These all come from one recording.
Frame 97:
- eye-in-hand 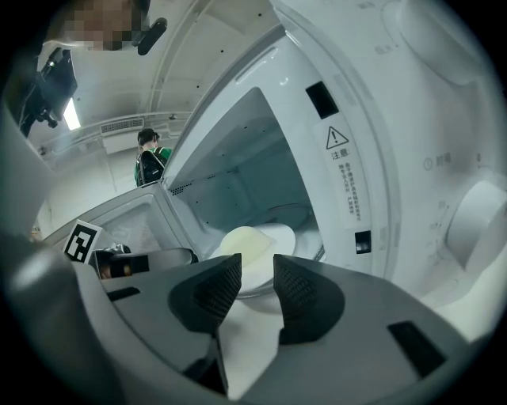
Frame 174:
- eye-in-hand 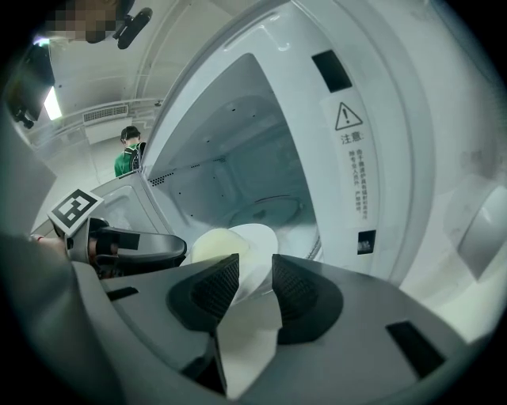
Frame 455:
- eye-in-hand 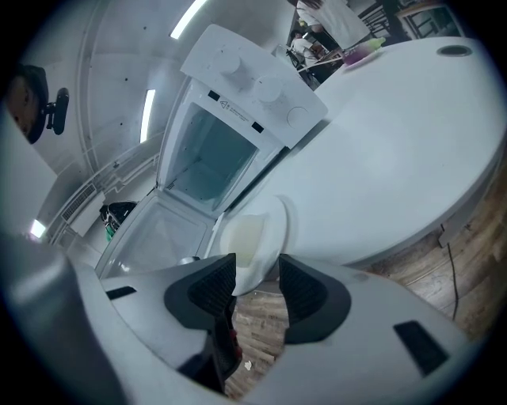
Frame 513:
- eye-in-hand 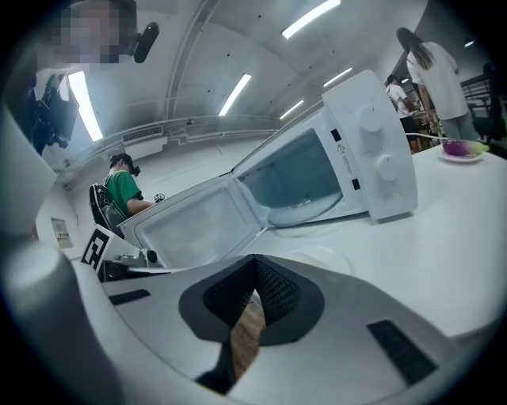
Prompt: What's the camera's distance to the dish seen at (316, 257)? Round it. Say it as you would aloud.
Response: twenty centimetres

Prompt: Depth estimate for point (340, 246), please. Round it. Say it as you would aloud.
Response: nineteen centimetres

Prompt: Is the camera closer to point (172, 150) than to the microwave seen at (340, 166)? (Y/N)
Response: N

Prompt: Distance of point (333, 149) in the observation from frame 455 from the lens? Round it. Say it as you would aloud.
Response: fourteen centimetres

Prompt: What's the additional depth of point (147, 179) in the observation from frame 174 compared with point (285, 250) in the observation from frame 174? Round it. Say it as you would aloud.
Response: six centimetres

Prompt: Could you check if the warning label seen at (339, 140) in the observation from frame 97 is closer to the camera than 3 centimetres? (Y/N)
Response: N

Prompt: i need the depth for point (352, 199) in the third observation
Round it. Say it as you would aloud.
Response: nine centimetres

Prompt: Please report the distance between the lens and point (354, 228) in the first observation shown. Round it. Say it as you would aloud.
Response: seven centimetres

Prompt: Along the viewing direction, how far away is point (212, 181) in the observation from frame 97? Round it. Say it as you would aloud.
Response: thirty-five centimetres

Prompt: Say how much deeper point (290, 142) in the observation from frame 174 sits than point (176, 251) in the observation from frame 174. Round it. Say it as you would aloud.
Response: sixteen centimetres

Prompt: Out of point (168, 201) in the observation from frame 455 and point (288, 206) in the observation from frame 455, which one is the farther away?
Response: point (168, 201) in the observation from frame 455

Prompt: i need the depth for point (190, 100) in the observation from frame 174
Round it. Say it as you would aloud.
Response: eight centimetres

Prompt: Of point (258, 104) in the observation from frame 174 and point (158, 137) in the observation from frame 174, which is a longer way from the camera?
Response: point (258, 104) in the observation from frame 174

